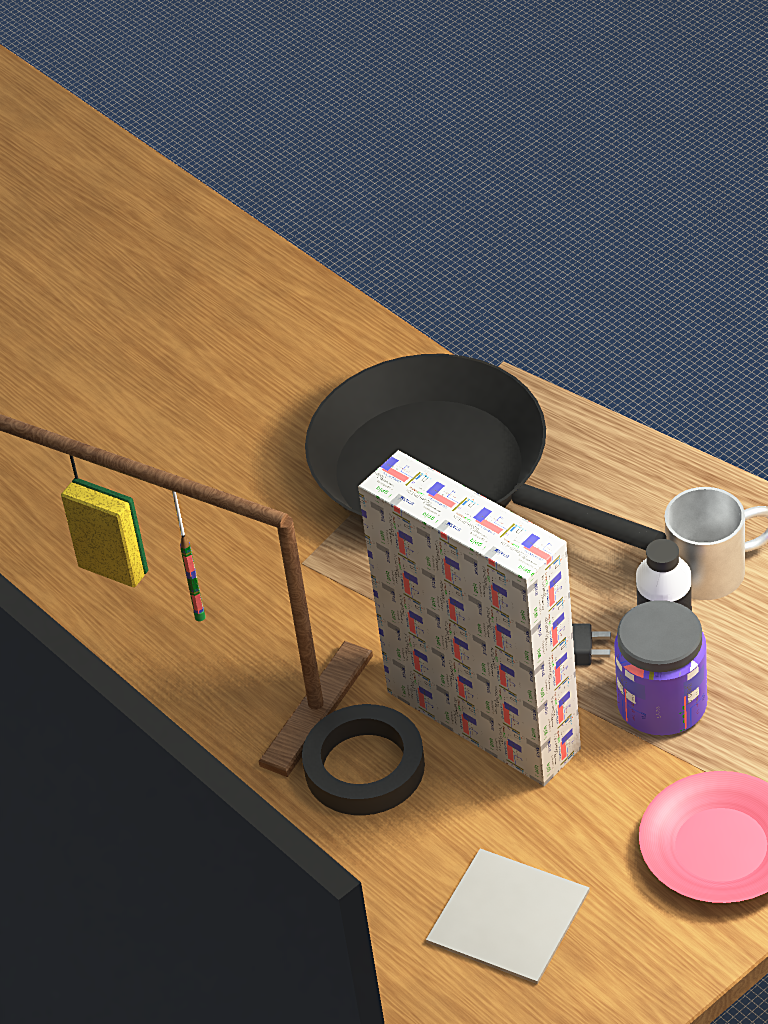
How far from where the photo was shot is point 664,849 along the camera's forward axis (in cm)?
253.6

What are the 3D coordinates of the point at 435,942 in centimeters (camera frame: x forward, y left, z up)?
(249.8, -4.4, -37.2)

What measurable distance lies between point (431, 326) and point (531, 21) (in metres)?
0.693

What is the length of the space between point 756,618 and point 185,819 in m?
0.830

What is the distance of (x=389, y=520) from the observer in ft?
8.207

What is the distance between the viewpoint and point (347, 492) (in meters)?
2.881

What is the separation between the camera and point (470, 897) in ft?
8.293

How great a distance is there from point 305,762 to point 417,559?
0.787ft

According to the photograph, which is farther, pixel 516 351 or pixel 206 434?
pixel 516 351

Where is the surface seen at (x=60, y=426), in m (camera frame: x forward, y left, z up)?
(2.991, 0.334, 0.088)

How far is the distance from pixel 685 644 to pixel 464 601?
0.215 m

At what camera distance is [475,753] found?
2643mm

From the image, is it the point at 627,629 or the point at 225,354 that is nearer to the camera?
the point at 627,629

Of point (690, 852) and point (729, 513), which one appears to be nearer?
point (690, 852)

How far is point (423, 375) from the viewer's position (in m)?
2.952

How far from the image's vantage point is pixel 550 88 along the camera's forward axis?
4.337m

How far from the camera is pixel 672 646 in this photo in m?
2.572
